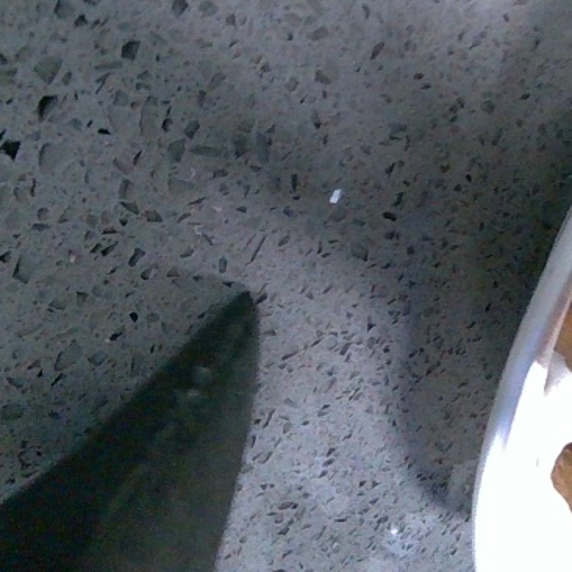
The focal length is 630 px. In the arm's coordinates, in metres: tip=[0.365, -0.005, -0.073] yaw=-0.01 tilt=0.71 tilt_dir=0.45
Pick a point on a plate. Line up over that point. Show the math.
Plate: at (530, 525)
Where the gripper would land: (383, 295)
Offset right in the picture ≈ 0.032 m
Offset up in the picture ≈ -0.056 m
Picture right, in the arm's axes = (cos(yaw), sin(yaw)) = (cos(-0.01), sin(-0.01)) = (1.000, -0.010)
Picture up, in the arm's axes = (-sin(yaw), cos(yaw)) = (0.010, 1.000)
Move = offset right × picture right + offset up × picture up = 0.032 × (1.000, -0.010) + (-0.056) × (0.010, 1.000) = (0.031, -0.056) m
New position = tip + move = (0.365, -0.005) + (0.031, -0.056) = (0.396, -0.061) m
Length of the move = √(0.031² + (-0.056)²) = 0.064 m
Lined up before the move (within 0.02 m)? 0.064 ≥ 0.02, so no
